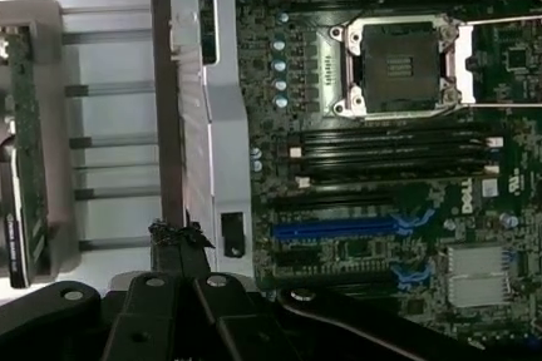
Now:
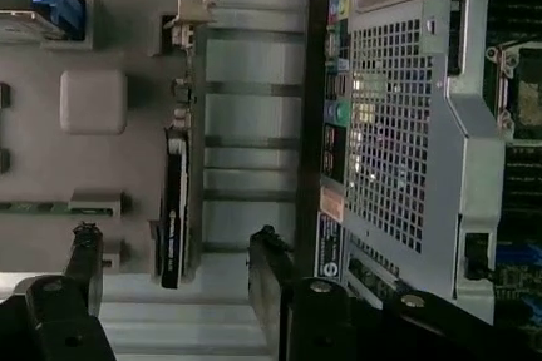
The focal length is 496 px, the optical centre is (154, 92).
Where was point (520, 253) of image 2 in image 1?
[382, 224]
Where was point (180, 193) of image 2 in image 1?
[14, 197]
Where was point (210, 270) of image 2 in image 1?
[92, 267]
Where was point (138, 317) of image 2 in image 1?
hidden
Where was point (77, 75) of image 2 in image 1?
out of view
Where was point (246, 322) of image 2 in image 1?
hidden
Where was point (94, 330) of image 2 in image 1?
on the gripper
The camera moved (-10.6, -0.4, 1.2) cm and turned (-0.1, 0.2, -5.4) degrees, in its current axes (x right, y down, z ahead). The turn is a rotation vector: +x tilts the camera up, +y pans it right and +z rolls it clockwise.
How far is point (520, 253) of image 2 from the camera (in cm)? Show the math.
Match in image 1: (382, 224)
Lens distortion: small
Corrected for the turn = (382, 224) rotated by (0.1, -0.2, 5.4) degrees = (366, 244)
Shift in x = 366 - 520 = -154 px
Pixels from centre = 366 - 154 = 212 px
Depth = (focal length * move right - pixels from centre * move ahead) / shift = (496 * (-10.6) - 212 * 1.2) / (-154) = (-5257.6 - 254.4) / (-154) = -5512 / (-154) = 35.8 cm
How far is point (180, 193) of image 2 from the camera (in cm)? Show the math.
Match in image 1: (14, 197)
Lens distortion: small
Corrected for the turn = (14, 197) rotated by (0.1, -0.2, 5.4) degrees = (3, 182)
Shift in x = 3 - 180 = -177 px
Pixels from centre = 3 - 154 = -151 px
Depth = (focal length * move right - pixels from centre * move ahead) / shift = (496 * (-10.6) - (-151) * 1.2) / (-177) = (-5257.6 - (-181.2)) / (-177) = -5076.4 / (-177) = 28.7 cm
